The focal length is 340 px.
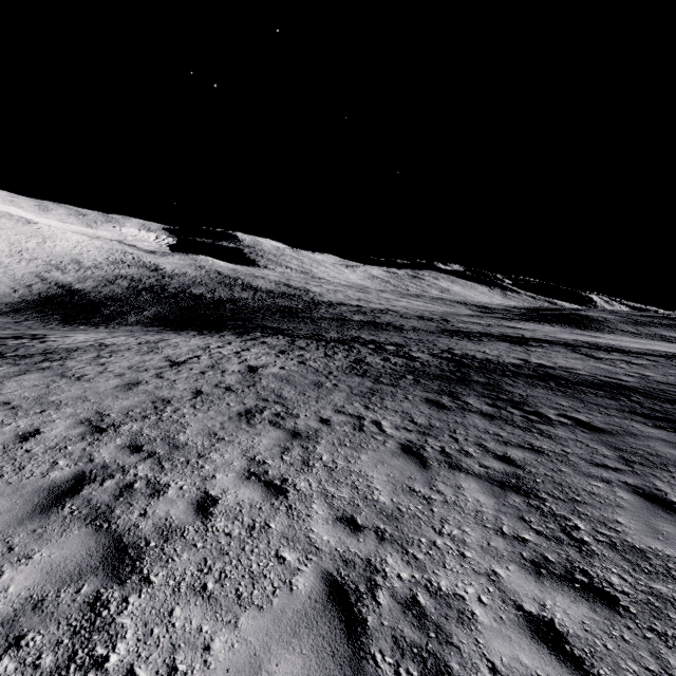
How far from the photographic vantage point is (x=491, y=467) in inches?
263

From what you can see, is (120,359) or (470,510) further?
(120,359)

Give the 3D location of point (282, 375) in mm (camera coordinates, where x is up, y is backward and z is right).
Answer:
(-1498, -13500, -2215)

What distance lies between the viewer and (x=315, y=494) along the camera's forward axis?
17.2ft

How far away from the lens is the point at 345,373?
14.8 meters

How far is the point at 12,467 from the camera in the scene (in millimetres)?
5102

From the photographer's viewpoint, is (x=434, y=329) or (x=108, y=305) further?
(x=108, y=305)

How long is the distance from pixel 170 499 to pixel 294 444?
2705 mm

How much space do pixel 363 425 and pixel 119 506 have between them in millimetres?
5365

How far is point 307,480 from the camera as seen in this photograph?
18.5 ft

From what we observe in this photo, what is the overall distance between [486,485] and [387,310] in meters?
65.2

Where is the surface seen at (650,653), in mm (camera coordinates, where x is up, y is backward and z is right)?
(-2911, -3121, 2882)

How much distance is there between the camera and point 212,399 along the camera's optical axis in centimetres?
949

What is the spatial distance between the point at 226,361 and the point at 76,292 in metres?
72.0

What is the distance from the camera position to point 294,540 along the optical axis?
4.18 m

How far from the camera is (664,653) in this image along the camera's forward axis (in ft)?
10.3

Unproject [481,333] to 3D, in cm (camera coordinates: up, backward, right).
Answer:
(52, -3675, 1556)

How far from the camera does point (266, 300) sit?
74.0m

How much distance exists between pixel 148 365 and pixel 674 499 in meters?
15.2

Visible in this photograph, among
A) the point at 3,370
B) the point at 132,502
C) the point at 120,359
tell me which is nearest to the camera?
the point at 132,502

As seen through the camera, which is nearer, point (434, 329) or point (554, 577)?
point (554, 577)

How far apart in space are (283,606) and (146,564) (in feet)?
5.08

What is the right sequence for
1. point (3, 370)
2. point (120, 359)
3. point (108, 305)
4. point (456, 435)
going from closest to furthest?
point (456, 435) → point (3, 370) → point (120, 359) → point (108, 305)
